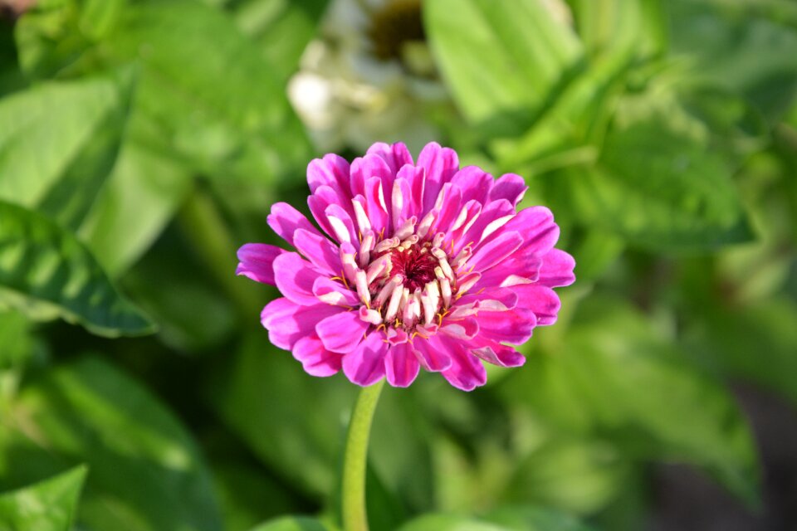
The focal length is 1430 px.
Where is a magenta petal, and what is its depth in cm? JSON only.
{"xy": [292, 320], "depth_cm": 23.8}
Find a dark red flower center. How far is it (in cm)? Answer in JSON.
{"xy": [414, 265], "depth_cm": 25.3}
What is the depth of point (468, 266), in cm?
24.7
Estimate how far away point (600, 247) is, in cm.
36.2
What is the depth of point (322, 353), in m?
0.24
